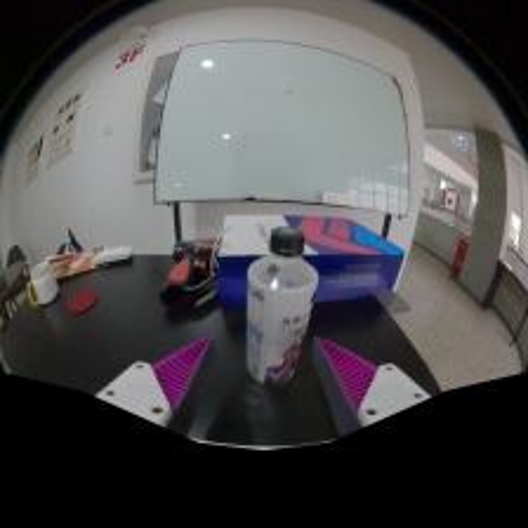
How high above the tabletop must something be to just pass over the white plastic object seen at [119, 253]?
around 1.2 in
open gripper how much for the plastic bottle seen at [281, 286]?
around 2.3 in
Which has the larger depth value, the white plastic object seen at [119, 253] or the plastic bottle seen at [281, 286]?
the white plastic object
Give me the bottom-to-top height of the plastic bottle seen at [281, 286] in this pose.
around 7.3 in
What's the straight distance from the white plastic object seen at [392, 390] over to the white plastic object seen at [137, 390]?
around 4.9 in
